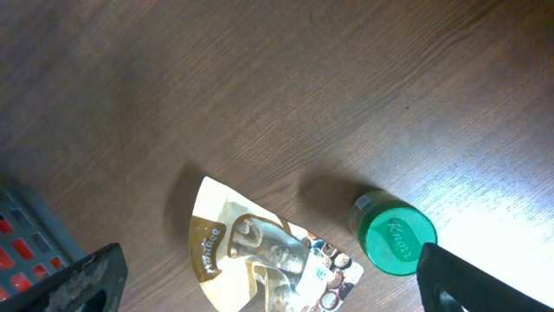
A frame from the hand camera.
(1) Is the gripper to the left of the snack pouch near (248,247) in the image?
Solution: no
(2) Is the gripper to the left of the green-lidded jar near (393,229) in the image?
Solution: yes
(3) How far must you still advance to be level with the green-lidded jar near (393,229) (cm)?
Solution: 13.2
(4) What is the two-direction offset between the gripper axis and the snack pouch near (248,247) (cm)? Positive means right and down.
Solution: [-3.0, 15.3]
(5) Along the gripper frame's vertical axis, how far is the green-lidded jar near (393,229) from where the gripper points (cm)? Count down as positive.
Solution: 9.6
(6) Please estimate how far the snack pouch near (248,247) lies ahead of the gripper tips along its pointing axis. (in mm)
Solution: 170
